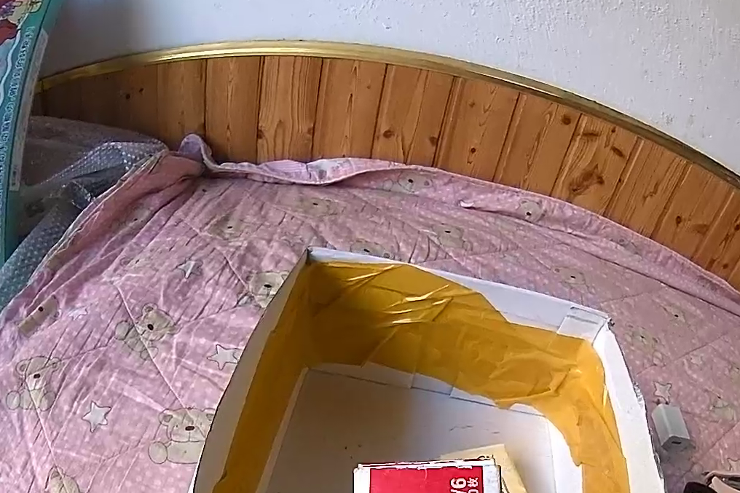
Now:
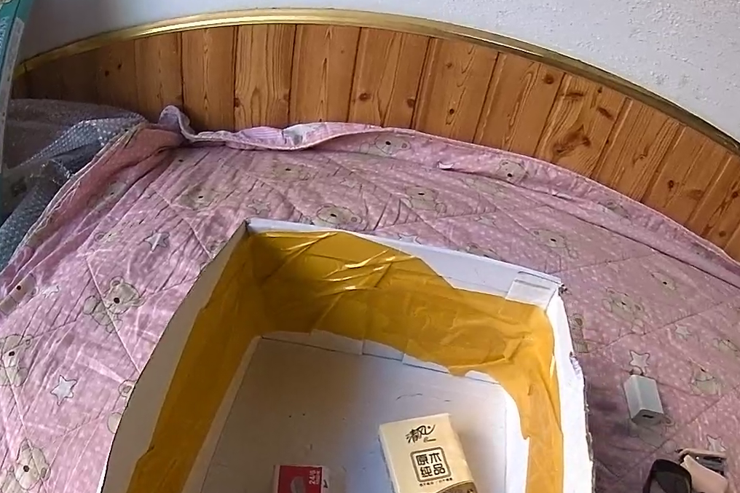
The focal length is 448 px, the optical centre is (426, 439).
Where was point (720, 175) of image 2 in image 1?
[724, 209]
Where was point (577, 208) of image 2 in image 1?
[592, 246]
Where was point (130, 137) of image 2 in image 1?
[154, 162]
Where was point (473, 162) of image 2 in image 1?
[493, 201]
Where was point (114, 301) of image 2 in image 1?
[148, 327]
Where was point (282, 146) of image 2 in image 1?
[307, 180]
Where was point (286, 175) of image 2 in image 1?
[315, 210]
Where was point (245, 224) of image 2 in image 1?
[306, 252]
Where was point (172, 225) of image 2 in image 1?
[205, 253]
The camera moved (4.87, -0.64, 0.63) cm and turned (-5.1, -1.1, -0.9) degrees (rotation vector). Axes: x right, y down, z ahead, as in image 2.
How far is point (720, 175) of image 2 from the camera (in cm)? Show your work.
In image 1: (724, 209)
Lens distortion: too large to triangulate
Depth by eye ~ 49.2 cm
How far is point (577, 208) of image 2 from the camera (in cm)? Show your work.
In image 1: (592, 246)
Lens distortion: too large to triangulate
Depth by eye ~ 57.6 cm
